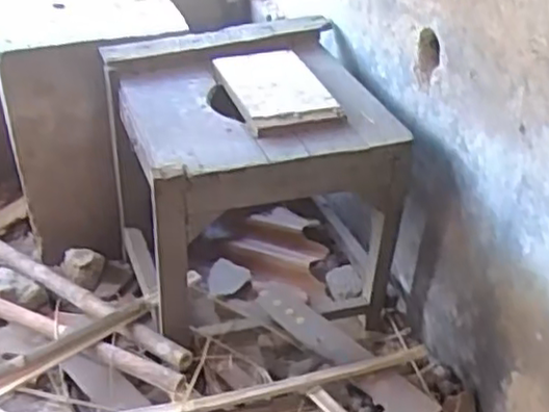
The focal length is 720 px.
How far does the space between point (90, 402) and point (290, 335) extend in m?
0.364

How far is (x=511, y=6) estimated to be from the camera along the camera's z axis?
1015mm

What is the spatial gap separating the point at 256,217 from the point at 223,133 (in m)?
0.456

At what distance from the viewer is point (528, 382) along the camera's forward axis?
1.115 metres

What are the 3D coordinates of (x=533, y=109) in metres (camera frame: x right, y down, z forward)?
(0.351, -0.130, 0.979)

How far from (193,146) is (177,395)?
411mm

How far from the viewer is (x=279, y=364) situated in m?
1.346

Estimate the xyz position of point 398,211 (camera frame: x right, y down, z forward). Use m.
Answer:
(0.213, 0.010, 1.238)

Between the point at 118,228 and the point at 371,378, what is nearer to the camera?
the point at 371,378

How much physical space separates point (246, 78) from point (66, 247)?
1.915 ft

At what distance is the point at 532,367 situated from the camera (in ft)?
3.603

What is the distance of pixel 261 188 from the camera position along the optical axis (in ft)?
3.679

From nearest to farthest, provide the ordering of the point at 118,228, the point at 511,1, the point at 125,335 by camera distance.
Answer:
the point at 511,1 < the point at 125,335 < the point at 118,228

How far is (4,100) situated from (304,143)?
0.638 meters

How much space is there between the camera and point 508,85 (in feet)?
3.403

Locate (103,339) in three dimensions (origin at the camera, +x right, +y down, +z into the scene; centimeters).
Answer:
(-30.0, 23.4, 126.1)

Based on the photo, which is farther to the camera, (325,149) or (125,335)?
(125,335)

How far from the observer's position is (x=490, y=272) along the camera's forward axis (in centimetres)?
115.1

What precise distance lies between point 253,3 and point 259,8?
21 mm

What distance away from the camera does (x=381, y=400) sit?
1212mm

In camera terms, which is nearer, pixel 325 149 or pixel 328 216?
pixel 325 149

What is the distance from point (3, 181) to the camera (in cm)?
168.4

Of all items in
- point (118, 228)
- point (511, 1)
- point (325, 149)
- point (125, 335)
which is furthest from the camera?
point (118, 228)
